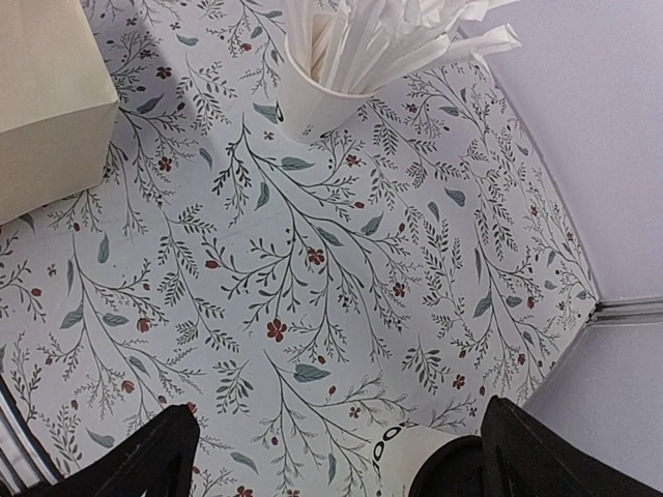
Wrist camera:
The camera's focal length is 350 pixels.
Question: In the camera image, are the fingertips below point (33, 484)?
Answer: no

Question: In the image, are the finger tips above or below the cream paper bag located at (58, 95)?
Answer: below

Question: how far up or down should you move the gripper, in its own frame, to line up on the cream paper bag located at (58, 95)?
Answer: up by 104 millimeters

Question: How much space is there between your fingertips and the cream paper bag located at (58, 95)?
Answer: 243 millimeters

